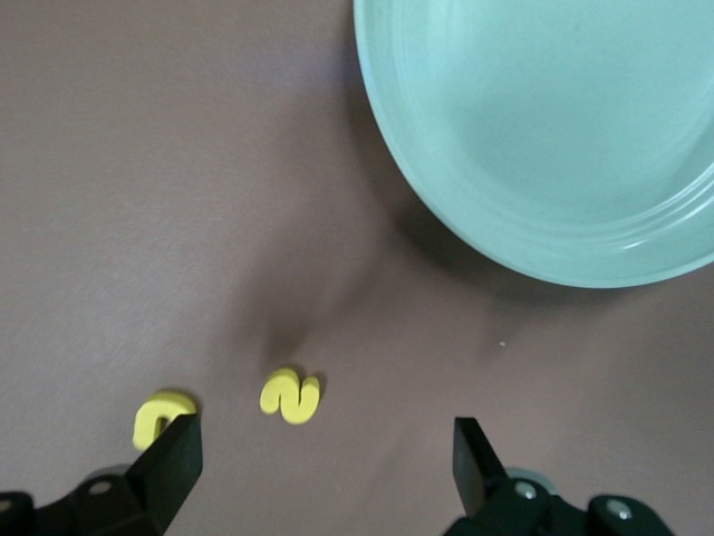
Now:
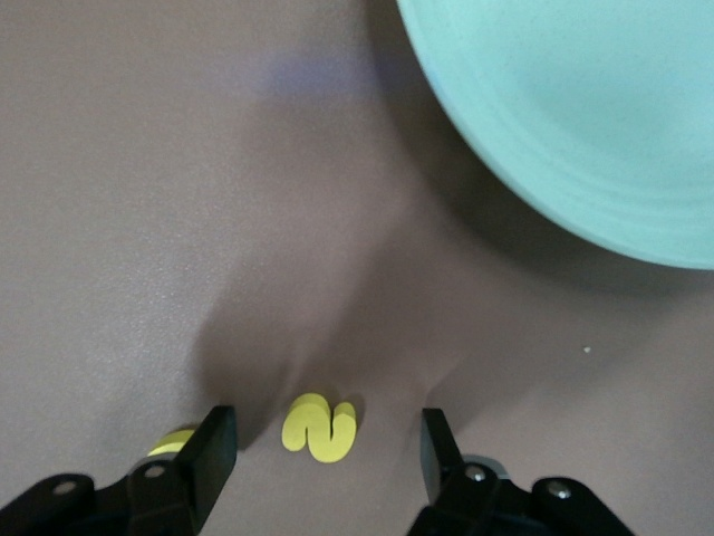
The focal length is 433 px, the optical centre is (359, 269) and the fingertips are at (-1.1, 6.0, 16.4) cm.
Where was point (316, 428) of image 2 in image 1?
[288, 396]
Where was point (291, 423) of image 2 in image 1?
[268, 391]
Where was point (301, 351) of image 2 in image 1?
[278, 334]
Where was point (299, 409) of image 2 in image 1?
[274, 380]
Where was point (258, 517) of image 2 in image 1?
[236, 467]
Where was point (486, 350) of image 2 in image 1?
[425, 337]
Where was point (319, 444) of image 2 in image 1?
[289, 409]
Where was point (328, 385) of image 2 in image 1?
[298, 362]
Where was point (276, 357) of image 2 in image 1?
[257, 338]
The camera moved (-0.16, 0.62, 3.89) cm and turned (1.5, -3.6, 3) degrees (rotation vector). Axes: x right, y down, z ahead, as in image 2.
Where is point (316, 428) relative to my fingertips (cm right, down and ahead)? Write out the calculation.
In image 1: (288, 396)
Lens distortion: small
With the camera's turn undone = (288, 396) rotated by (-1.5, 3.6, -3) degrees = (322, 410)
Shift in y = 410 - 428 = -18 px
Pixels from centre = 410 - 269 = 141 px
Depth = (focal length * move down - pixels from centre * move ahead) / shift = (433 * 0.62 - 141 * 3.89) / (-18) = (268.46 - 548.49) / (-18) = -280.03 / (-18) = 15.6 cm
Right of the camera = (x - centre x) * depth / focal length = (316 - 359) * 15.6 / 433 = -1.5 cm
Down from the camera = (y - centre y) * depth / focal length = (428 - 269) * 15.6 / 433 = 5.7 cm
Offset = (right, down, depth) - fingertips = (-1.5, 5.7, 15.6) - (-1.1, 6.0, 16.4) = (-0.4, -0.3, -0.8) cm
Between the fingers? yes
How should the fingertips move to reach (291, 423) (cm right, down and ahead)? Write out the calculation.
In image 1: (268, 391)
Lens distortion: small
With the camera's turn undone = (268, 391) rotated by (-1.5, 3.6, -3) degrees = (302, 406)
Shift in y = 406 - 423 = -17 px
Pixels from centre = 406 - 269 = 137 px
Depth = (focal length * move down - pixels from centre * move ahead) / shift = (433 * 0.62 - 137 * 3.89) / (-17) = (268.46 - 532.93) / (-17) = -264.47 / (-17) = 15.6 cm
Right of the camera = (x - centre x) * depth / focal length = (291 - 359) * 15.6 / 433 = -2.4 cm
Down from the camera = (y - centre y) * depth / focal length = (423 - 269) * 15.6 / 433 = 5.5 cm
Offset = (right, down, depth) - fingertips = (-2.4, 5.5, 15.6) - (-1.1, 6.0, 16.4) = (-1.3, -0.5, -0.8) cm
Between the fingers? yes
